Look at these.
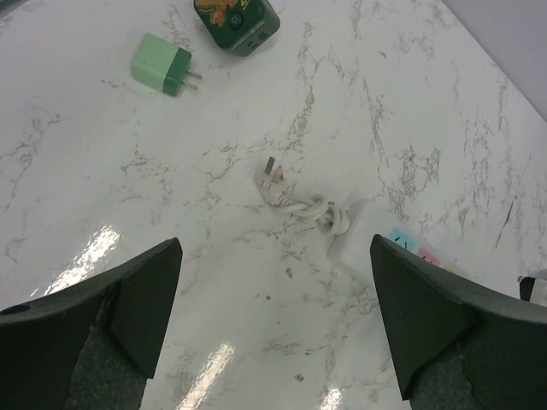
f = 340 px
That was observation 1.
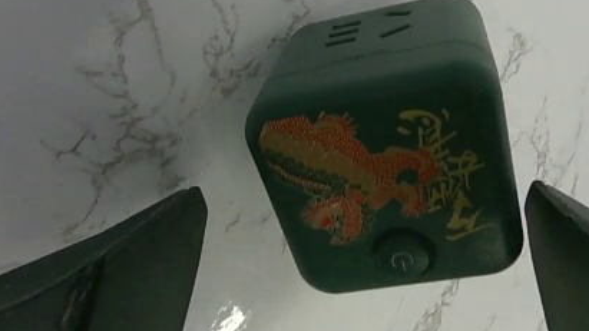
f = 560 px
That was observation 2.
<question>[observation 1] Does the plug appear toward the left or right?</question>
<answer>Left.</answer>
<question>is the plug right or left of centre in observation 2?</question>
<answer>Right.</answer>
